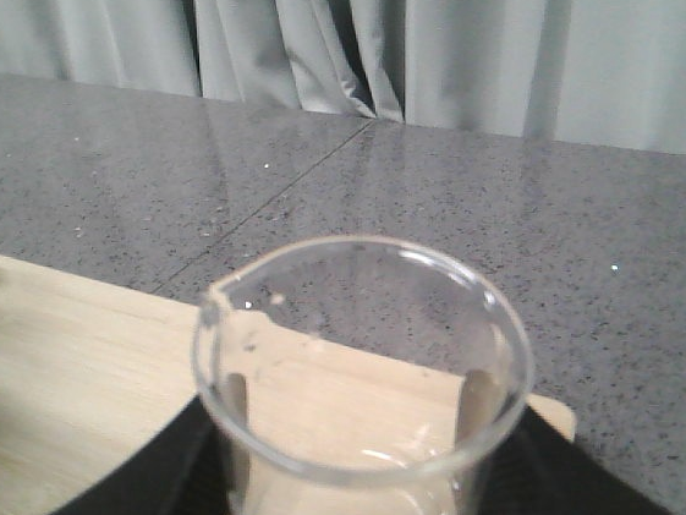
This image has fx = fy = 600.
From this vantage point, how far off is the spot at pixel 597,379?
24.9 cm
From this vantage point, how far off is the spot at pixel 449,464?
7.5 cm
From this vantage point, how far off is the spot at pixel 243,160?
47.6 cm
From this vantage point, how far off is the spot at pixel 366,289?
10.5 cm
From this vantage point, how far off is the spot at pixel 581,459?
8.3 cm
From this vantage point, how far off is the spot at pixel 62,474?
19.9 cm
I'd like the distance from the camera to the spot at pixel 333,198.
41.1 cm
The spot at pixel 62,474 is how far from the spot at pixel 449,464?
16.8 cm
